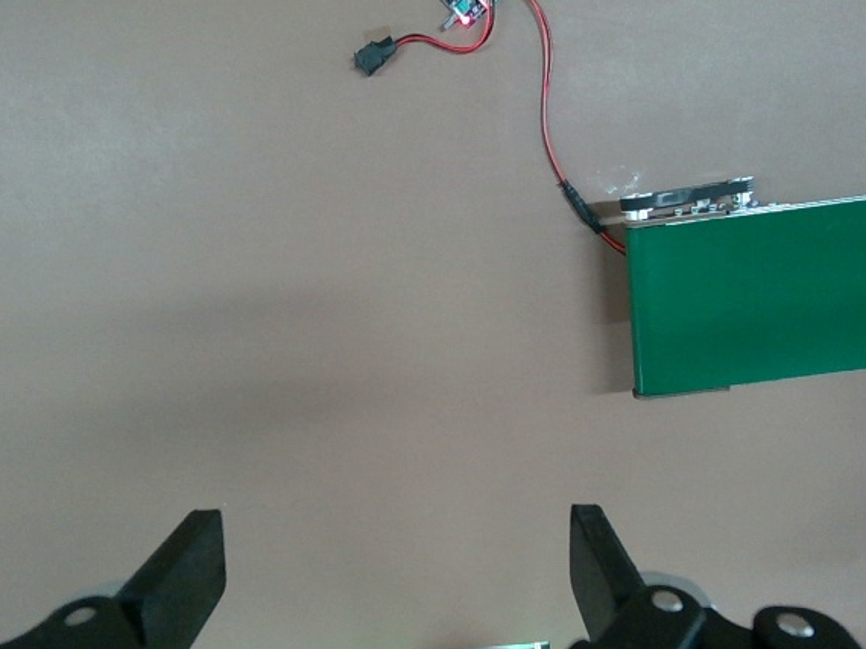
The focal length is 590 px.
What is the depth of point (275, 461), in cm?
60.4
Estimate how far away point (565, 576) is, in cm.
63.4
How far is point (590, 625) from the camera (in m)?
0.128
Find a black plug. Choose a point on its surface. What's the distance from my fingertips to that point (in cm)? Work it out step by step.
Where the fingertips would meet: pixel (400, 521), depth ≈ 16.4 cm
Black plug: pixel (374, 55), depth ≈ 50.9 cm
Forward = object depth - fingertip depth = 50.9 - 16.4 = 34.5 cm
Right of the fingertips ≈ -4.5 cm
Down from the fingertips ≈ -27.3 cm
Straight-line distance = √(forward² + right² + down²) = √(34.5² + (-4.5)² + (-27.3)²) = 44.2 cm
